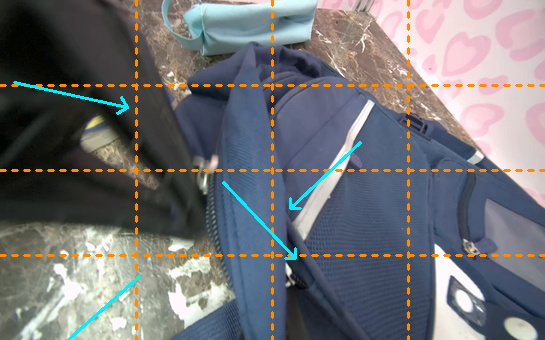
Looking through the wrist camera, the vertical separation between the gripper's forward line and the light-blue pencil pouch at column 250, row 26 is 5 inches up.
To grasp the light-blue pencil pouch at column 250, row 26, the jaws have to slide left.
